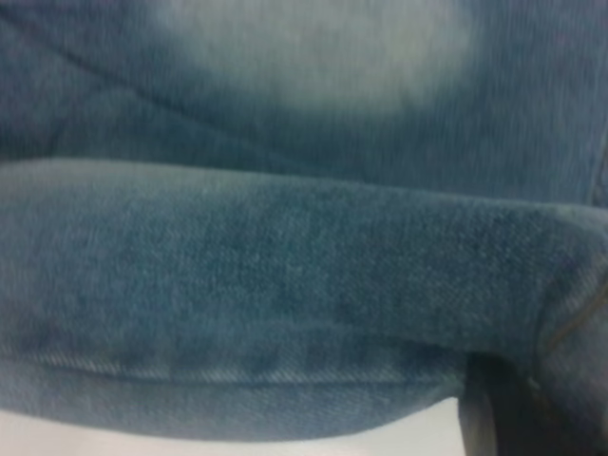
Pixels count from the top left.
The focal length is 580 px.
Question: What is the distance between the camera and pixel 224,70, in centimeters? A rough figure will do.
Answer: 29 cm.

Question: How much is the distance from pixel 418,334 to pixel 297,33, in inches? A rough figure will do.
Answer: 8 in.

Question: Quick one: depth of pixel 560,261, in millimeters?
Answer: 115 mm.

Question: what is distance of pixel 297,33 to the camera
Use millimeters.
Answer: 291 mm.

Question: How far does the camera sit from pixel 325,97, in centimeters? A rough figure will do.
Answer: 29 cm.

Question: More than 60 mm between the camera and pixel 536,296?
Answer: Yep.

